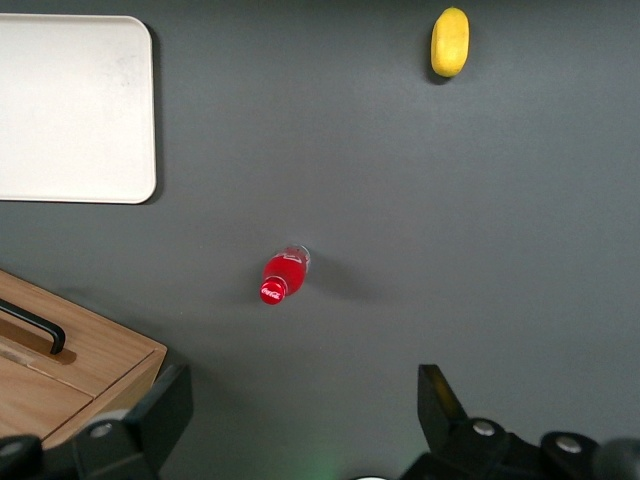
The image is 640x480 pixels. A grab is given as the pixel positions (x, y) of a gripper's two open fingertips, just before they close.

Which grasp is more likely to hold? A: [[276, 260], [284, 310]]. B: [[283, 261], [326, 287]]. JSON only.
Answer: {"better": "A", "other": "misses"}

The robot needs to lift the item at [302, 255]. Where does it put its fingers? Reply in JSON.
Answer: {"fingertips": [[249, 270], [306, 288]]}

